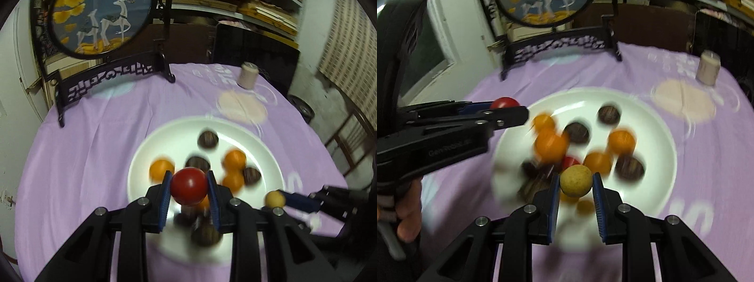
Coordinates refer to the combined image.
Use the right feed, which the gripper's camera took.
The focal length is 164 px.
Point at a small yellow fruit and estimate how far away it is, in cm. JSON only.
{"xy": [576, 181], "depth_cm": 11.1}
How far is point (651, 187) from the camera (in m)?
0.183
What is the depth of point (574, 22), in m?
1.005
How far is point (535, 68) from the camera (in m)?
0.476
